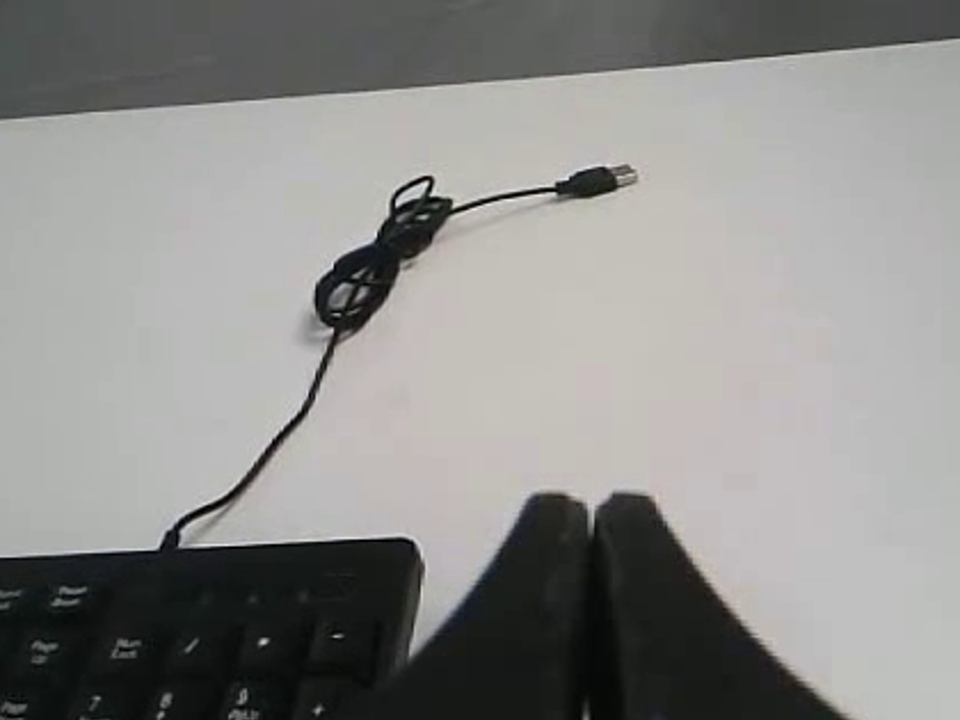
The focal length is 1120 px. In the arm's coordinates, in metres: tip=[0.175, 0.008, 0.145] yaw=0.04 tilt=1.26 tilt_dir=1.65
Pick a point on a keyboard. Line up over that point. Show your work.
Keyboard: at (44, 705)
Going straight down, the gripper lands: below the image
Error right in the image ≈ -0.147 m
Error up in the image ≈ 0.090 m
Image right, in the arm's axes = (cos(yaw), sin(yaw)) = (cos(0.04), sin(0.04)) = (0.999, 0.040)
Image up, in the arm's axes = (-sin(yaw), cos(yaw)) = (-0.040, 0.999)
Move = error right * image right + error up * image up = -0.147 * (0.999, 0.040) + 0.090 * (-0.040, 0.999) = (-0.150, 0.084) m
Target = tip + move = (0.175, 0.008) + (-0.150, 0.084) = (0.025, 0.092) m
Distance to move = sqrt((-0.150)^2 + 0.084^2) = 0.172 m
Lined up already (within 0.02 m)? 0.172 >= 0.02, so no
